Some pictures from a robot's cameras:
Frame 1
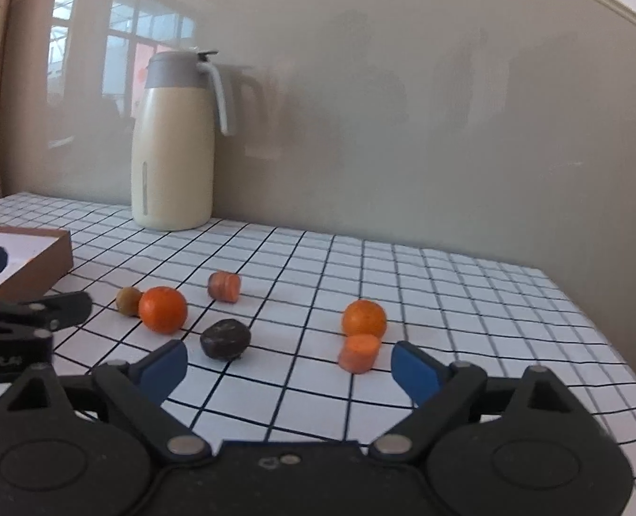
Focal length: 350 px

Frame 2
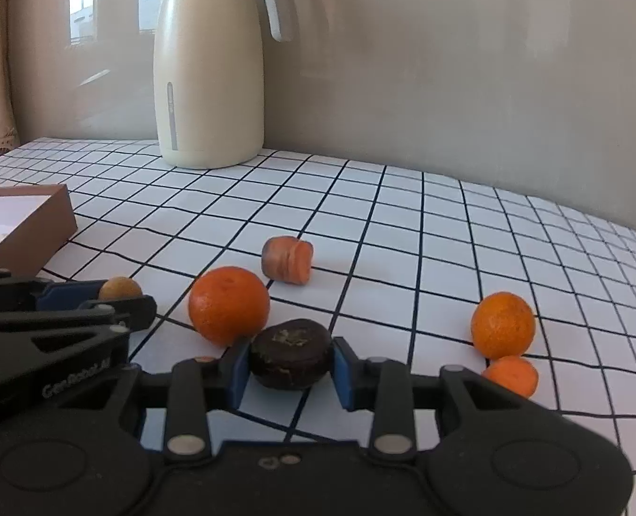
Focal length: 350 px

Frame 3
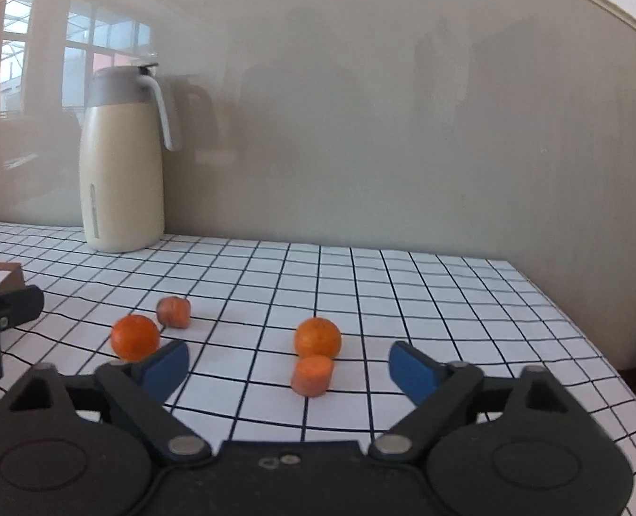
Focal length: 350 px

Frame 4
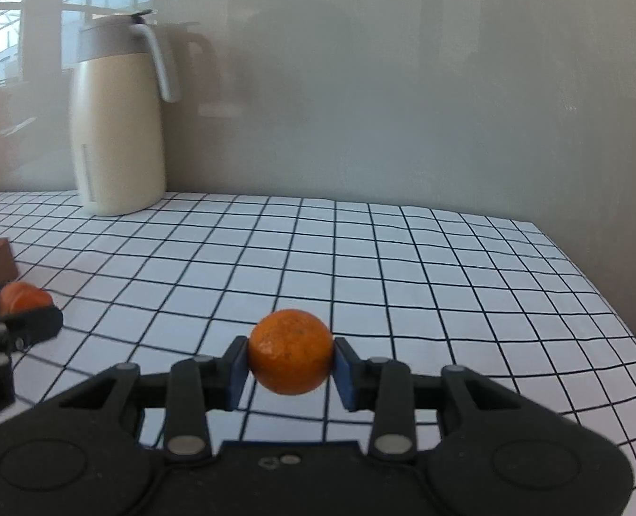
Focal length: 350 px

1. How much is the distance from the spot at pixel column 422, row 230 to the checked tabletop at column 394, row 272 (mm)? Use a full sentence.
The 3D distance between the spot at pixel column 422, row 230 and the checked tabletop at column 394, row 272 comes to 118 millimeters.
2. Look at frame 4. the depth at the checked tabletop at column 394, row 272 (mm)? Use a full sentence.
Looking through the camera, the checked tabletop at column 394, row 272 is about 349 millimeters away.
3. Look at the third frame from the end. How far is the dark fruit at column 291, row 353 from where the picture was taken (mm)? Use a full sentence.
The dark fruit at column 291, row 353 sits 130 millimeters from the camera.
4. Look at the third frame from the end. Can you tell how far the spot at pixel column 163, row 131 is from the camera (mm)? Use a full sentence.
From where the picture was taken, the spot at pixel column 163, row 131 is about 363 millimeters away.
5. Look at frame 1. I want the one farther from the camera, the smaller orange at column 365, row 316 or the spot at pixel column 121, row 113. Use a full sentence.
Of the smaller orange at column 365, row 316 and the spot at pixel column 121, row 113, the one farther from the camera is the spot at pixel column 121, row 113.
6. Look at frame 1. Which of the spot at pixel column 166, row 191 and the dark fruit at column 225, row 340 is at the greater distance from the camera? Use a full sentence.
Of the spot at pixel column 166, row 191 and the dark fruit at column 225, row 340, the one with the larger depth is the spot at pixel column 166, row 191.
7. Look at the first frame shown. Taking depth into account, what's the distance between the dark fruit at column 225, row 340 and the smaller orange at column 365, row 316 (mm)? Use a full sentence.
A string stretched from the dark fruit at column 225, row 340 to the smaller orange at column 365, row 316 would measure 116 millimeters.
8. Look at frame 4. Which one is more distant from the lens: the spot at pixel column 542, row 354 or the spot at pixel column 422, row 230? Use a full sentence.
Between the spot at pixel column 422, row 230 and the spot at pixel column 542, row 354, the one that lies farther from the camera is the spot at pixel column 422, row 230.
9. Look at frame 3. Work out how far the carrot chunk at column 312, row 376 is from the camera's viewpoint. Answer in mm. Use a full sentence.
In camera coordinates, the carrot chunk at column 312, row 376 has a depth of 243 millimeters.
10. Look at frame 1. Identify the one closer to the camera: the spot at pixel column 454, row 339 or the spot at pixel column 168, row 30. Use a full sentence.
Measured from the camera, the closer of the spot at pixel column 454, row 339 and the spot at pixel column 168, row 30 is the spot at pixel column 454, row 339.
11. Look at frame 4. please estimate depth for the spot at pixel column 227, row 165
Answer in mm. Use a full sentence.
Looking through the camera, the spot at pixel column 227, row 165 is about 498 millimeters away.
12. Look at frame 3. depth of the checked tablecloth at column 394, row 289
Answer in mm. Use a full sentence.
The range from the camera to the checked tablecloth at column 394, row 289 is 431 millimeters.
